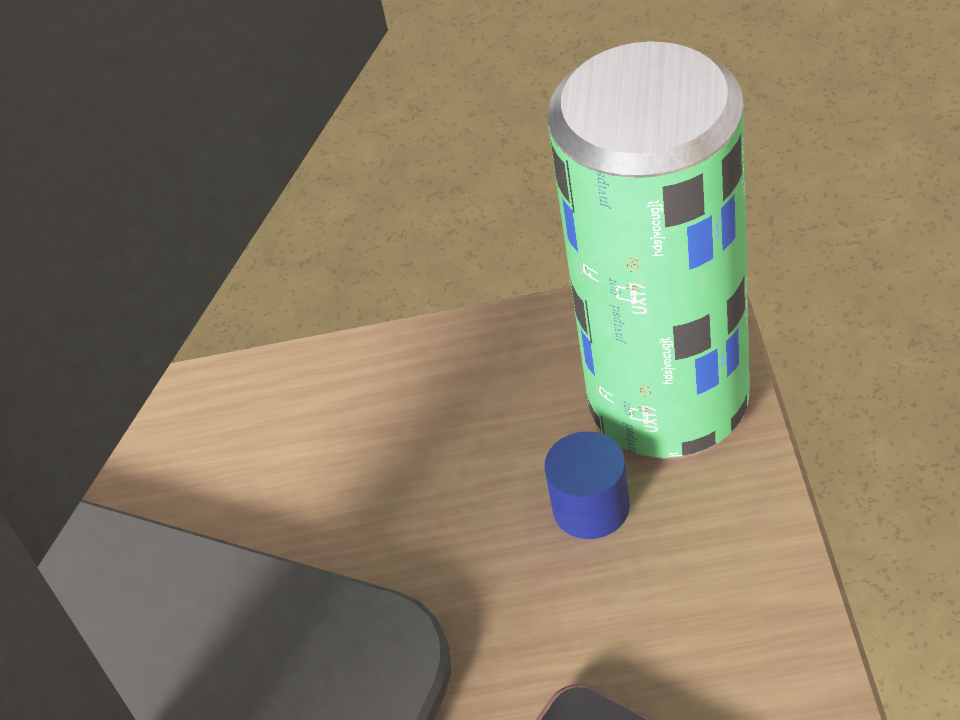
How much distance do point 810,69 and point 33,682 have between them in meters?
1.743

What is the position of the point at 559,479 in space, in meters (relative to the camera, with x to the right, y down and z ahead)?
(0.024, 0.037, 0.496)

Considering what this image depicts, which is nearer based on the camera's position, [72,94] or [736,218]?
[72,94]

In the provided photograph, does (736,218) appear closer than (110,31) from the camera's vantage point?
No

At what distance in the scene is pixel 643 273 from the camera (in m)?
0.452

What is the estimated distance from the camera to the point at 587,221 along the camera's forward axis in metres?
0.447

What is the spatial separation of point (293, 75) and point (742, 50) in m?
1.620

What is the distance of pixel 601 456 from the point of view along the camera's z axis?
499 mm

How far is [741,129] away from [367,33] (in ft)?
0.467

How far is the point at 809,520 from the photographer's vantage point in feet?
1.645

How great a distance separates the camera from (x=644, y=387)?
19.38 inches

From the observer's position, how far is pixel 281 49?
471 mm

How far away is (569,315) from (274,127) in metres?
0.141

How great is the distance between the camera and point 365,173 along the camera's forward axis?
1.978 metres

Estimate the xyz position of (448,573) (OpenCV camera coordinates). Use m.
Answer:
(-0.010, 0.067, 0.508)

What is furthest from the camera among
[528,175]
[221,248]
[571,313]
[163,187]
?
[528,175]

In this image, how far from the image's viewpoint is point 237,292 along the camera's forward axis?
1878mm
